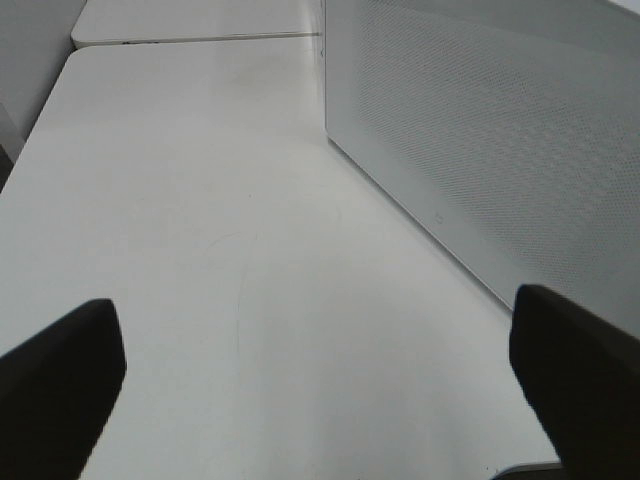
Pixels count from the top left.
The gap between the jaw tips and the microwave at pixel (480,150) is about 11 inches.
